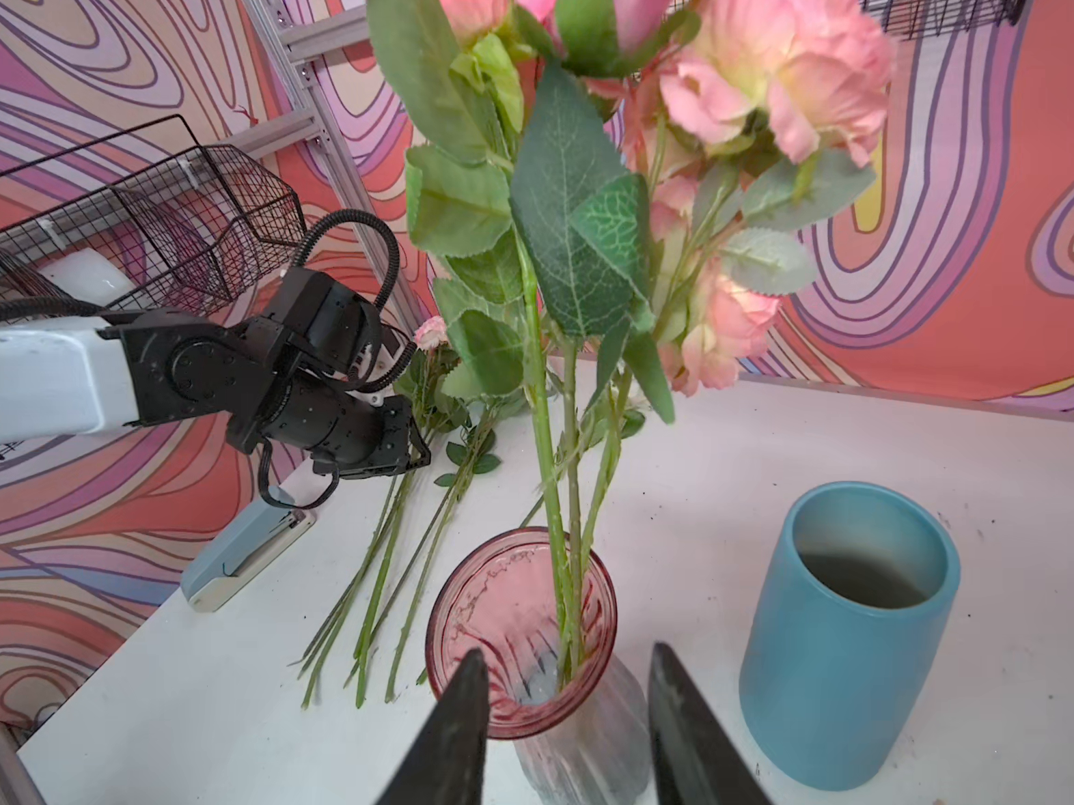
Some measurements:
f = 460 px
If the vase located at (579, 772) were moved slightly leftward in the frame, would it get farther from the grey stapler in the image? no
If the grey stapler started tipping sideways toward the vase, which side of the grey stapler, left or right as the camera sees it, would need a brace? right
Which side of the image is free of the teal cup, right or left? left
With a dark bar growing down from the image's top, would the grey stapler stay uncovered longer than the vase? no
